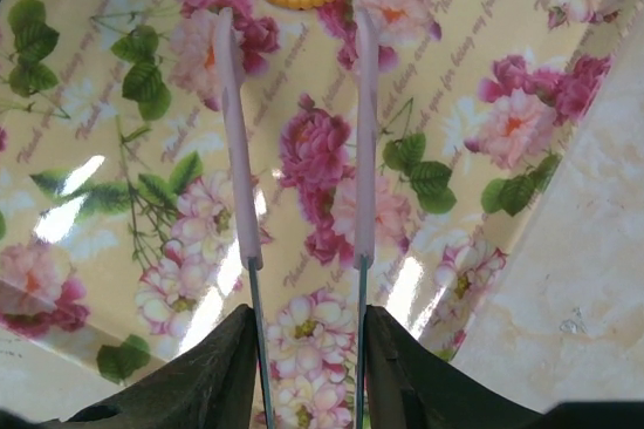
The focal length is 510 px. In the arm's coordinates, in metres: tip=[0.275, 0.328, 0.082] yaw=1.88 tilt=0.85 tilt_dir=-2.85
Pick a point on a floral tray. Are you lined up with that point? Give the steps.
Floral tray: pixel (69, 224)
Going straight down, the gripper lands at: (313, 291)
Gap right in the picture ≈ -0.098 m
Gap up in the picture ≈ 0.027 m
Picture right, in the arm's axes = (cos(yaw), sin(yaw)) = (cos(1.88), sin(1.88)) = (-0.304, 0.953)
Picture up, in the arm's axes = (-sin(yaw), cos(yaw)) = (-0.953, -0.304)
Move = gap right × picture right + gap up × picture up = -0.098 × (-0.304, 0.953) + 0.027 × (-0.953, -0.304) = (0.004, -0.102) m
Goal = tip + move = (0.275, 0.328) + (0.004, -0.102) = (0.279, 0.226) m
Distance to move = √(0.004² + (-0.102)²) = 0.102 m
Lined up (within 0.02 m)? 0.102 ≥ 0.02, so no
